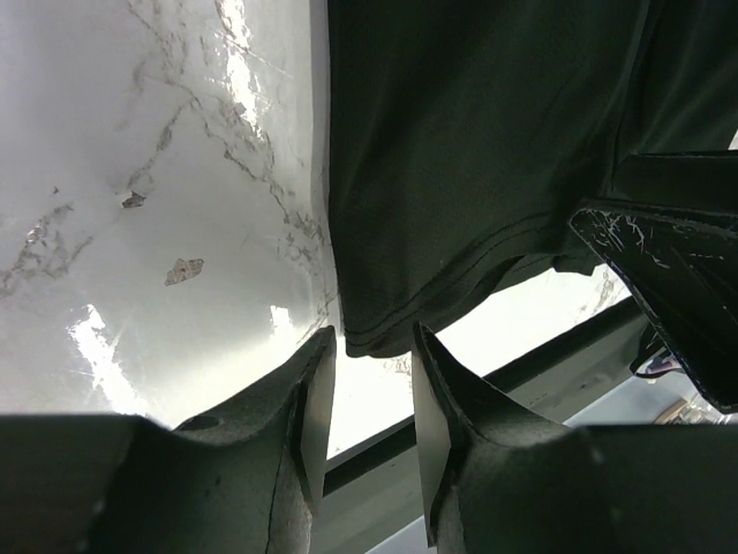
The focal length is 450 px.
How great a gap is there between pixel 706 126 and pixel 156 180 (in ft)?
0.808

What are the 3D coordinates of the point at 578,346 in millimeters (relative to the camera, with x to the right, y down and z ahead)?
(148, 49, 329)

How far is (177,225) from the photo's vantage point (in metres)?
0.111

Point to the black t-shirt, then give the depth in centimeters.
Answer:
(461, 173), 15.0 centimeters

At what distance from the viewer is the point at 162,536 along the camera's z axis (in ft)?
0.126

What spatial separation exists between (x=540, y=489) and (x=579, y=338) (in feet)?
1.030

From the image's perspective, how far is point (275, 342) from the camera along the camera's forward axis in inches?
6.09

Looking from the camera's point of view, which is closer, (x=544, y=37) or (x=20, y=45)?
(x=20, y=45)

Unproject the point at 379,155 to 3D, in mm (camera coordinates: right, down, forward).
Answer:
(1, -36, 130)

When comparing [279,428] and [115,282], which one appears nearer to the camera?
[279,428]

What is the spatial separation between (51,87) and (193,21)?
0.029 metres

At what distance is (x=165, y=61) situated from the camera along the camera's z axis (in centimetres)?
9.0

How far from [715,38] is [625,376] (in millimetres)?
344

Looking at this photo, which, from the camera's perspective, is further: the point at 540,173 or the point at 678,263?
the point at 540,173

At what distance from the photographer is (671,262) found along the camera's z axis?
5.63 inches

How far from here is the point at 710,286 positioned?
137mm

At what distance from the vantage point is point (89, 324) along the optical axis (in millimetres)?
114

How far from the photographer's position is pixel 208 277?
125 millimetres
